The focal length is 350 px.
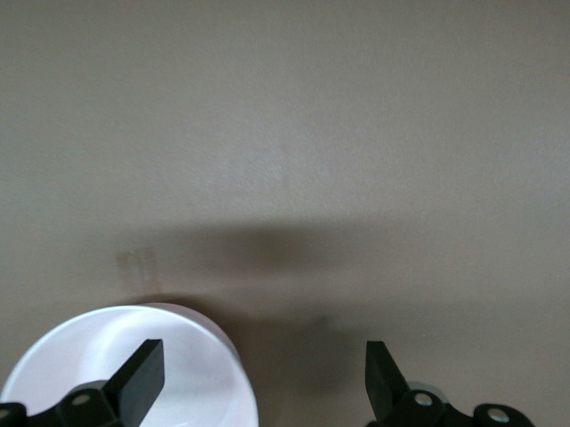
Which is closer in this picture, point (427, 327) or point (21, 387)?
point (21, 387)

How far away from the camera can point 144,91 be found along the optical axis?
19.8 centimetres

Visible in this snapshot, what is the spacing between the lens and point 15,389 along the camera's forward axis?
0.163 metres

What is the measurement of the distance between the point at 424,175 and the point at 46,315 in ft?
0.778

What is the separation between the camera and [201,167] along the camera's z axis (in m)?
0.200

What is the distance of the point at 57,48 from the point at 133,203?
0.320ft

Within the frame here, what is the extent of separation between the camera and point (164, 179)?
199 mm

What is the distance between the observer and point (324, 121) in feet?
0.668

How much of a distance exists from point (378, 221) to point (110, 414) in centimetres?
16.1

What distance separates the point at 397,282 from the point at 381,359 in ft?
0.281

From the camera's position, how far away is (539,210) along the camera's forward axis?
0.696ft

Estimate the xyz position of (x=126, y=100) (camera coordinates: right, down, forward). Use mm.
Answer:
(-93, -67, 197)

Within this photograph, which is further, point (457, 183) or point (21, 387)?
point (457, 183)

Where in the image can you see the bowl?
(107, 374)

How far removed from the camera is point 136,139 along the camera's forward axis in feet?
0.650

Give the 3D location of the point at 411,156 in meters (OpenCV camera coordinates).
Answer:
(0.074, -0.037, 0.207)

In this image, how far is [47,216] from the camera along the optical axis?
196mm
